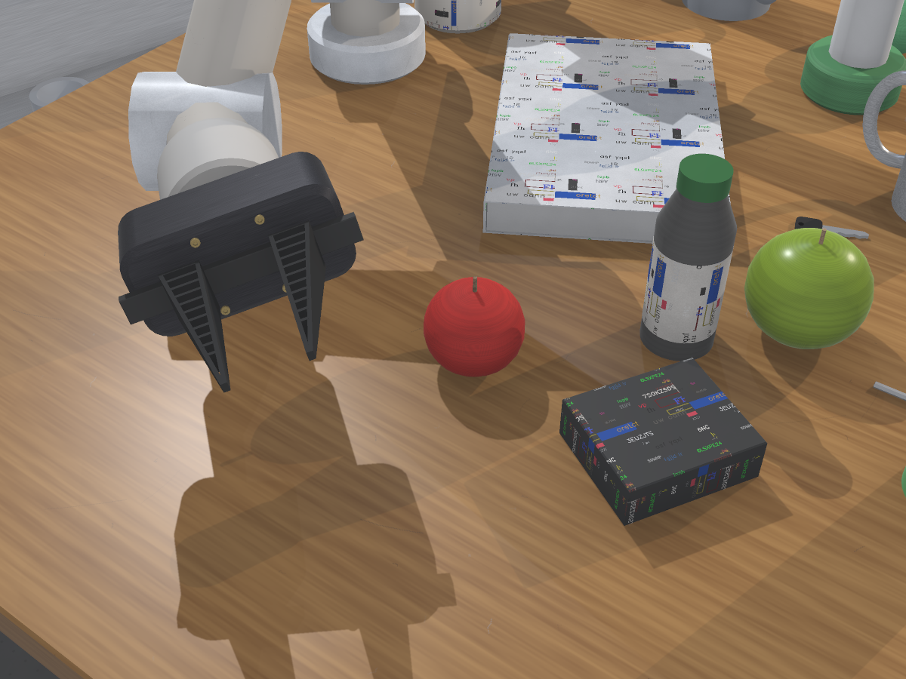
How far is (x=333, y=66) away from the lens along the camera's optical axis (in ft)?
3.109

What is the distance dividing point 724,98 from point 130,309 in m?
0.563

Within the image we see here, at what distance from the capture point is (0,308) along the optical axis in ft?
2.429

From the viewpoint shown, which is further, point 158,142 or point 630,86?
point 630,86

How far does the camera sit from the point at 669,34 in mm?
1022

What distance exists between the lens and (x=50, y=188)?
0.842 m

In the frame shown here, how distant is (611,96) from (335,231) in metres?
0.384

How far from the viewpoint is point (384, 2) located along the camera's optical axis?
0.929m

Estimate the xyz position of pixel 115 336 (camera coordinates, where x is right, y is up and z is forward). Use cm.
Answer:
(-21.4, 0.2, 72.0)

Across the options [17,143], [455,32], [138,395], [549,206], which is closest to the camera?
[138,395]

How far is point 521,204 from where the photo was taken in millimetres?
782

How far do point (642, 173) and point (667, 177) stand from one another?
0.68 inches

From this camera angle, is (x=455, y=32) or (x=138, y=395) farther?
(x=455, y=32)

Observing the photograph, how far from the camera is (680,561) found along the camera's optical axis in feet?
1.938

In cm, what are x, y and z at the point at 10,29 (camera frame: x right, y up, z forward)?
(-73.3, 51.4, 187.9)

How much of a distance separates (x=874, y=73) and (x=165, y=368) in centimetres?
59.4

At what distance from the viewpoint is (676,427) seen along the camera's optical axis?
622 mm
